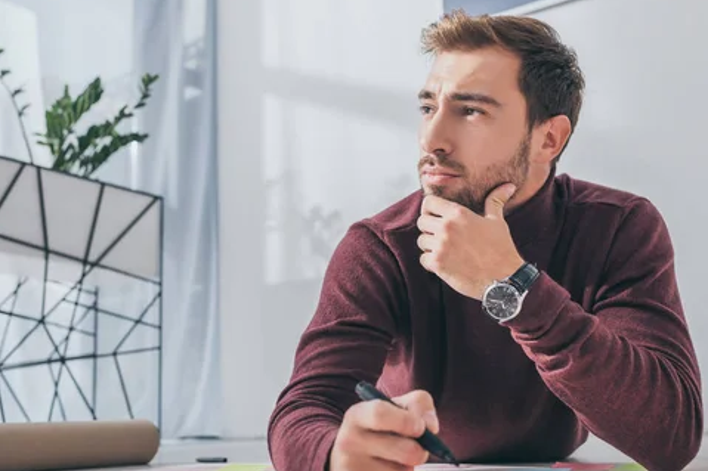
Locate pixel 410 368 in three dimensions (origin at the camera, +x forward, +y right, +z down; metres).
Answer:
(1.20, 0.07, 0.17)

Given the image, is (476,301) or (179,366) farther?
(179,366)

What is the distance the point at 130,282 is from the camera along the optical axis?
2672 mm

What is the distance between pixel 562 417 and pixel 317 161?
163 centimetres

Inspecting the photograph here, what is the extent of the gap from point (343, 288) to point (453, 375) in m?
0.19

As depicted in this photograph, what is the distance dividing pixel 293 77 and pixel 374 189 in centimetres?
51

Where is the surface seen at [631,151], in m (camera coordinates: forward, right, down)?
(2.21, 0.66, -0.20)

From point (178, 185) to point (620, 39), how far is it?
4.77ft

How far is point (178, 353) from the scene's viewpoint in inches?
114

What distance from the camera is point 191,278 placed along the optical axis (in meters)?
2.91

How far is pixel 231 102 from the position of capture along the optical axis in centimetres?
301

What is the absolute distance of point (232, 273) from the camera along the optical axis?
9.52 feet

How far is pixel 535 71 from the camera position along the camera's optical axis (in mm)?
1194

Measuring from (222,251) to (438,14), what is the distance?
1010 mm

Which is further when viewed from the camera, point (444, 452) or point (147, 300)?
point (147, 300)

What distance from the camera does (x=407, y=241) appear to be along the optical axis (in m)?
1.15

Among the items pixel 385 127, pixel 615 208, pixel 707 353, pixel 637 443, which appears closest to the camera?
pixel 637 443

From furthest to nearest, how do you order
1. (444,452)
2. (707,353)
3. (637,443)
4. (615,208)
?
(707,353)
(615,208)
(637,443)
(444,452)

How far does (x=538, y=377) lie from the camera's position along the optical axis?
1179mm

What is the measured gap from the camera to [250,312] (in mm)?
2838

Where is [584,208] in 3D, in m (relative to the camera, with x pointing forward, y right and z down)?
(1.19, 0.30, -0.03)

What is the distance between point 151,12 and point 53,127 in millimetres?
835

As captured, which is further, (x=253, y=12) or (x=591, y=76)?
(x=253, y=12)
